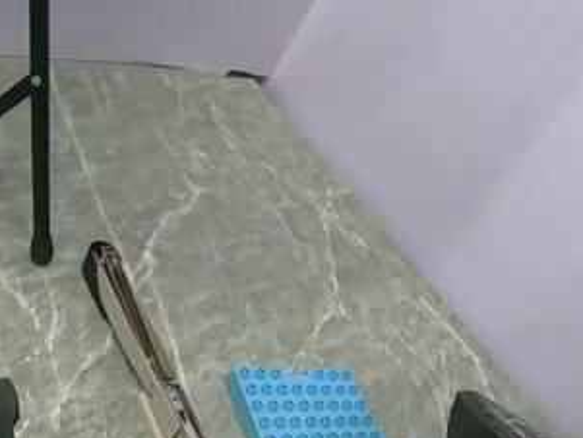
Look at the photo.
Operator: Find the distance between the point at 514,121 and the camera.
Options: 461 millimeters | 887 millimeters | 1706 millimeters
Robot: 887 millimeters
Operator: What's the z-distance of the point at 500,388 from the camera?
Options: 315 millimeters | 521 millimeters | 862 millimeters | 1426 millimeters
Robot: 862 millimeters
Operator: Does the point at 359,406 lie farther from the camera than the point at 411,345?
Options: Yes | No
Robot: No
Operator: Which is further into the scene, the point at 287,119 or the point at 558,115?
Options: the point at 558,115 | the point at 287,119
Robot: the point at 287,119
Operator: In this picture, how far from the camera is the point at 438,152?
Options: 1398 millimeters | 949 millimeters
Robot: 949 millimeters
